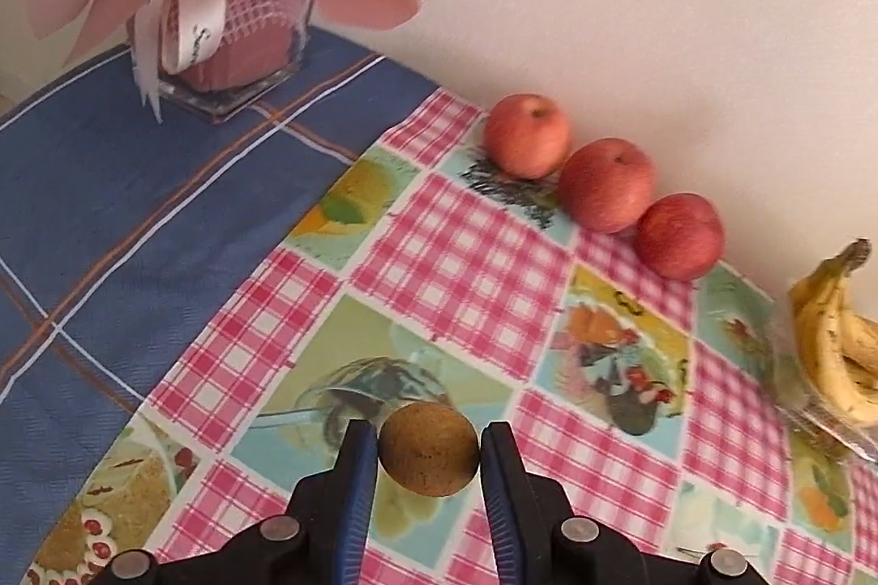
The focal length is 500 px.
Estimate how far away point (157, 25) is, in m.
0.239
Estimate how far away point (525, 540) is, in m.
0.072
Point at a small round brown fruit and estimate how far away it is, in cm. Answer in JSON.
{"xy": [430, 450], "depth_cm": 12.1}
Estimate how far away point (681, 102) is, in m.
0.367
